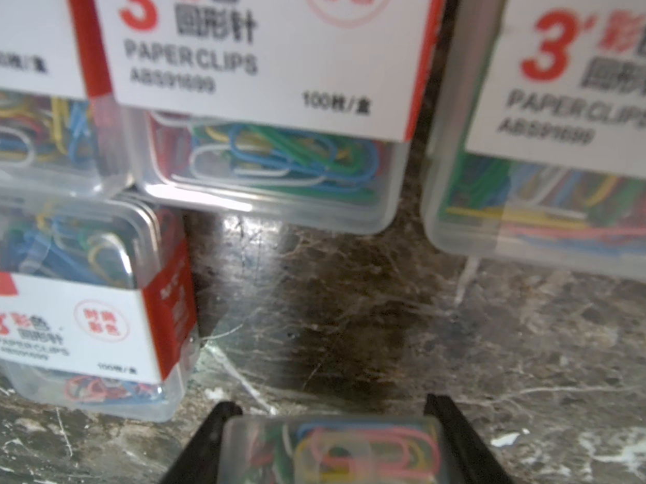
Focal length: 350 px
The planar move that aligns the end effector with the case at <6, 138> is 3 inches to the left and 3 inches up.
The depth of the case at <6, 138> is 3 inches.
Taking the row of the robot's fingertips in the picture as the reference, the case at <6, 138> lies above it.
